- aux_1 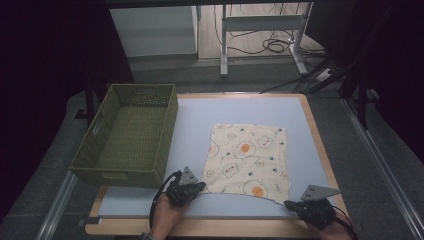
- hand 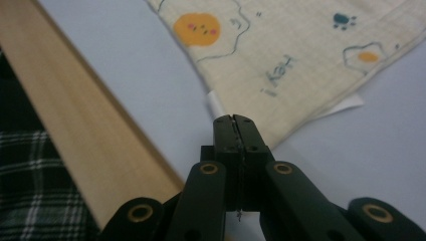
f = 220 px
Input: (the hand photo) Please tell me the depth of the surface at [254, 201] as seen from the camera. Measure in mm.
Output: 79 mm
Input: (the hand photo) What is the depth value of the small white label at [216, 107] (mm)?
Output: 150 mm
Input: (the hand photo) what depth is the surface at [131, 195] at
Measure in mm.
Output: 135 mm
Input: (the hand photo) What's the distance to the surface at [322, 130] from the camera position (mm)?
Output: 141 mm
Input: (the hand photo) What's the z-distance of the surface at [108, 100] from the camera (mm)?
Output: 162 mm
